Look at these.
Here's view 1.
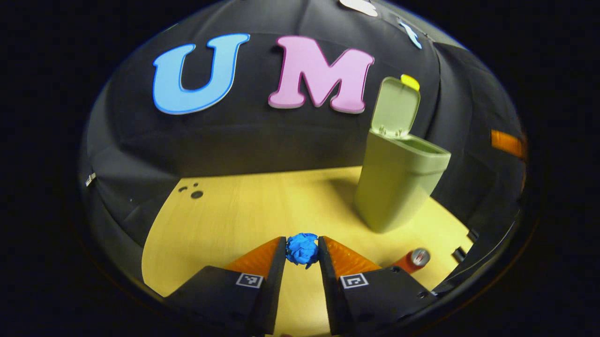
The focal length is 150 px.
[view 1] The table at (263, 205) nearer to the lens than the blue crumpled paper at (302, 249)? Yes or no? No
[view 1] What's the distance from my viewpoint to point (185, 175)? Approx. 0.483 metres
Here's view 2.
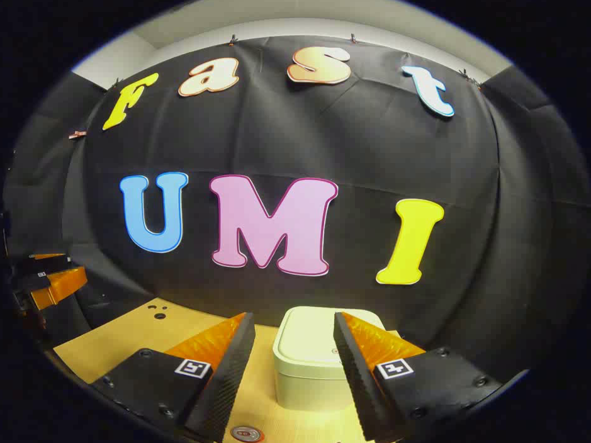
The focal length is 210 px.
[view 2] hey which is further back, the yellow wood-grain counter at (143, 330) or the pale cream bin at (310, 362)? The yellow wood-grain counter
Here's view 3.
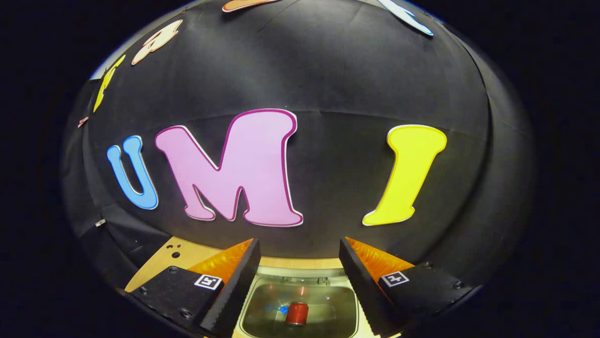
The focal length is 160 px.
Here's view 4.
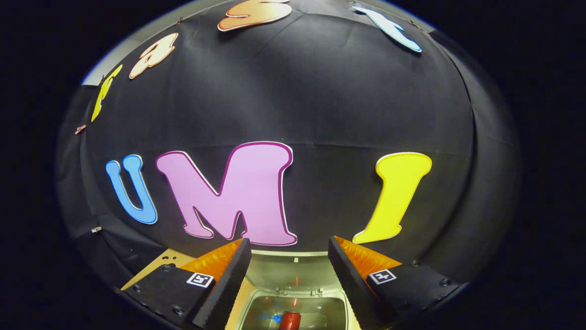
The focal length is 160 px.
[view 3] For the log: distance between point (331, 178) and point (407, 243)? Approx. 0.460 metres
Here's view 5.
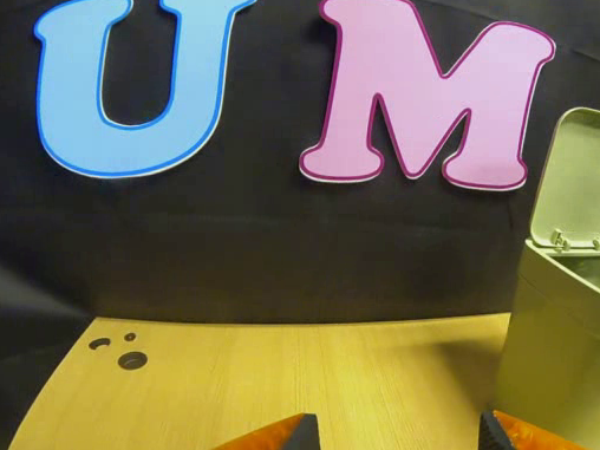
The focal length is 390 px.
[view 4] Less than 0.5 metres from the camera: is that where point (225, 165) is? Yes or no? Yes
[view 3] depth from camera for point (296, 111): Approx. 0.252 metres
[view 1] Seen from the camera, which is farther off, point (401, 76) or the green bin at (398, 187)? Point (401, 76)
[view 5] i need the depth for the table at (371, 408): Approx. 0.458 metres
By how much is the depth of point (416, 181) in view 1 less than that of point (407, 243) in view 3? 0.179 metres
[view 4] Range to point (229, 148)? Approx. 0.283 metres
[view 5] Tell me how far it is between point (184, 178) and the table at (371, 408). Approx. 0.437 metres
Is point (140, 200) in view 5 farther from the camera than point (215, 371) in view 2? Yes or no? Yes
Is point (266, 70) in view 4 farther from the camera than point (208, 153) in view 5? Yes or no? No
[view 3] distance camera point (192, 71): Approx. 0.208 metres
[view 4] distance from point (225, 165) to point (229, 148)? Approx. 0.038 metres
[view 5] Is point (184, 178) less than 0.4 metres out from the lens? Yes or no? No
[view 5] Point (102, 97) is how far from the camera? Approx. 0.434 metres
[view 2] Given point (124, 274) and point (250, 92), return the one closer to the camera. Point (250, 92)
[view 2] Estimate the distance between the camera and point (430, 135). Approx. 0.445 metres
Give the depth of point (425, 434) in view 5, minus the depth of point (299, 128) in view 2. -0.084 metres
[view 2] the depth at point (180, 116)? Approx. 0.489 metres
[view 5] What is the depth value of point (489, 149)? Approx. 0.498 metres
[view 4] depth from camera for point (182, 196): Approx. 0.318 metres
